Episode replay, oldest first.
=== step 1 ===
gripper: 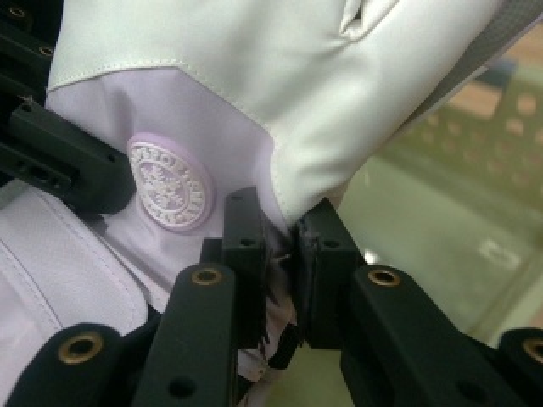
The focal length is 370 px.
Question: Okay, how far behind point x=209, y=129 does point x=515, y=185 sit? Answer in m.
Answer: 0.157

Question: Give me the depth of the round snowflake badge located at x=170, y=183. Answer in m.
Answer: 0.090

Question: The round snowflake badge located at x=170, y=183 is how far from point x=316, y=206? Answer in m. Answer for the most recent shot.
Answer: 0.037

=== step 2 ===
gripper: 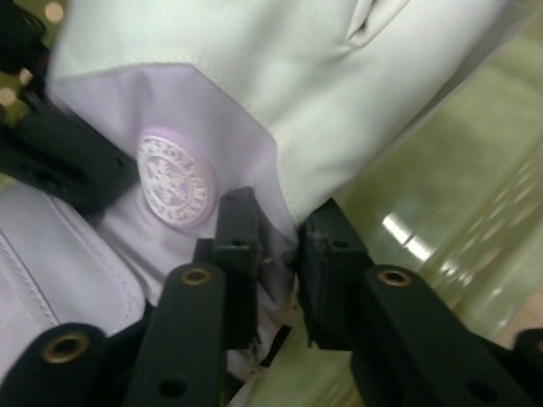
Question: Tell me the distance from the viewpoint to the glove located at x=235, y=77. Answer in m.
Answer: 0.082

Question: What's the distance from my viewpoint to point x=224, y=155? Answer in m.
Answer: 0.088

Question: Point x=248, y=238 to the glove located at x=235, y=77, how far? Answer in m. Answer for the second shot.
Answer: 0.036

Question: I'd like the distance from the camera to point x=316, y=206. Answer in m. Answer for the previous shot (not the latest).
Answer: 0.095

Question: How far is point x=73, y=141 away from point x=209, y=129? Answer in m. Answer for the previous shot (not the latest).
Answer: 0.035

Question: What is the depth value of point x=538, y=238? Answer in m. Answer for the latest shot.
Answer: 0.154

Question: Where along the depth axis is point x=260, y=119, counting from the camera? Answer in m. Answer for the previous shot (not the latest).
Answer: 0.084

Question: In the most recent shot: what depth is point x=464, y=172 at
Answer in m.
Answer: 0.168

